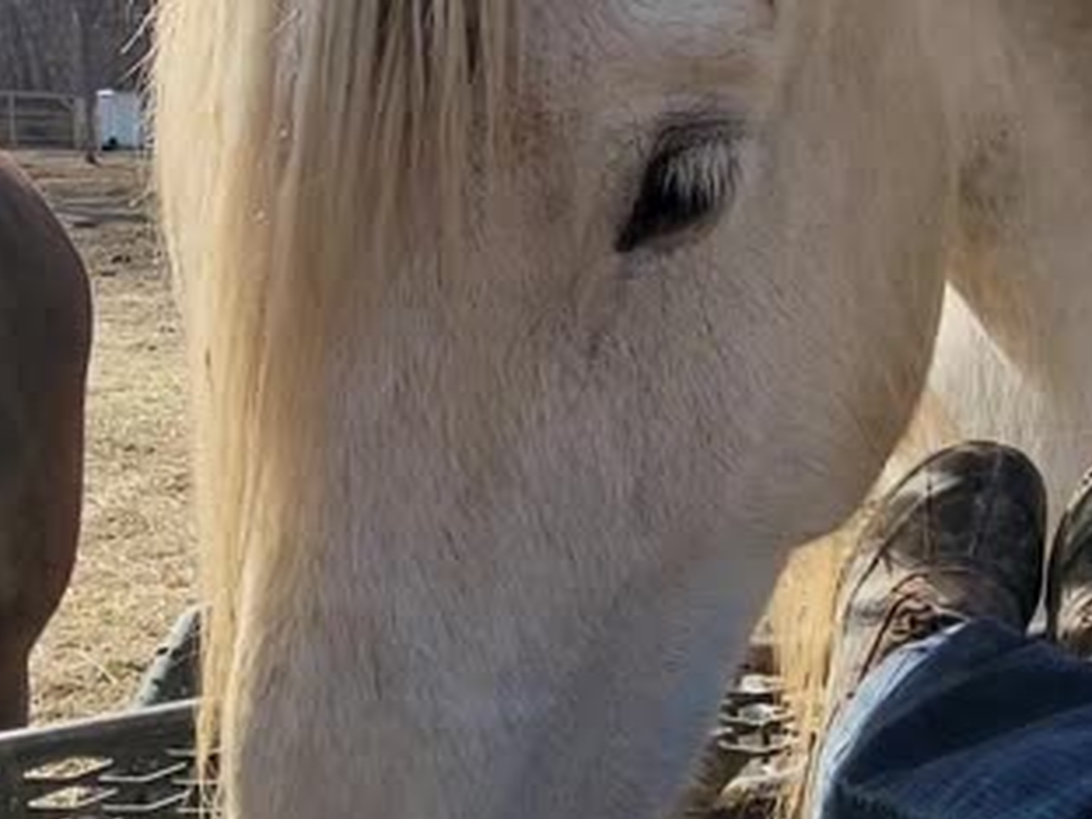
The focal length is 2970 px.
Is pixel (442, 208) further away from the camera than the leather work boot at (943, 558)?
no

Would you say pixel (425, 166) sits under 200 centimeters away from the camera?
yes

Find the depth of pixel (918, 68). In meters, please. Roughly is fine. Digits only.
1.51

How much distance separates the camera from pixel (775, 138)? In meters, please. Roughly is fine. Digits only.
1.43

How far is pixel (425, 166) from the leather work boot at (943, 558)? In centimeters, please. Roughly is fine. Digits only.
41

